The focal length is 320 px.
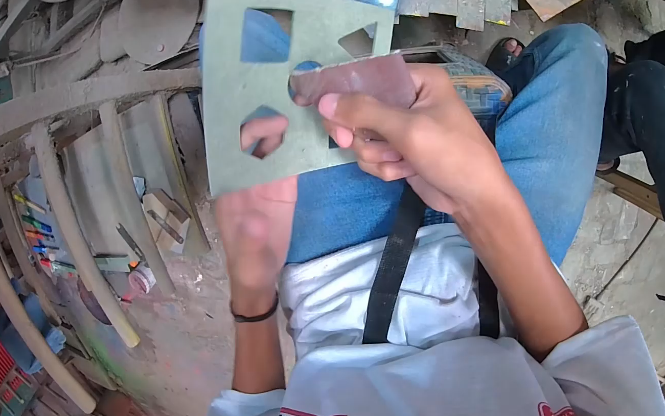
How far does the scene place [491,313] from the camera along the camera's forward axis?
10.31 inches

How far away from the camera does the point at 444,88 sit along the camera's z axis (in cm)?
15.9

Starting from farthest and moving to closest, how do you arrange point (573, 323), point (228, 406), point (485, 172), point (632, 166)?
point (632, 166), point (228, 406), point (573, 323), point (485, 172)

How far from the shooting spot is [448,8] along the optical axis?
44.8cm

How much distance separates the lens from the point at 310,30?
0.564ft

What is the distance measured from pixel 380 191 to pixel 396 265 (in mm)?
73

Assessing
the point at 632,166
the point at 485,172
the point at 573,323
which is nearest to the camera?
the point at 485,172

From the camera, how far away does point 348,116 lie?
0.163 metres

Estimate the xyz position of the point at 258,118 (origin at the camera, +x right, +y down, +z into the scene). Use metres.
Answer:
(-0.044, -0.052, 0.174)

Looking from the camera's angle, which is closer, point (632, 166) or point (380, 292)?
point (380, 292)

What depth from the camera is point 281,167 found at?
0.201 m

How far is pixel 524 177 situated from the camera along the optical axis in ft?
0.934

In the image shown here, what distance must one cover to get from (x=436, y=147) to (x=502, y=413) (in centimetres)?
18.7

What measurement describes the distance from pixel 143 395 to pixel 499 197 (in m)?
2.765

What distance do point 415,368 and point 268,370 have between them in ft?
0.479

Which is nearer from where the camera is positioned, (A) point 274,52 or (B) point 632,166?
(A) point 274,52

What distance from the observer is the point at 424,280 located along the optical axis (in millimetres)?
259

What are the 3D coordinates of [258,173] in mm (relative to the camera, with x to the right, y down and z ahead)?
(-46, -22, 193)

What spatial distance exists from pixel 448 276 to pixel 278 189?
16.3cm

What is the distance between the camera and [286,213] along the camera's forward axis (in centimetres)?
25.0

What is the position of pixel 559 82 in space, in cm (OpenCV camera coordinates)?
(24.8, -15.4, 26.9)

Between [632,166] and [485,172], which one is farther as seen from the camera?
[632,166]

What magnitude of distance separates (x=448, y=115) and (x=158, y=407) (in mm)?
2724
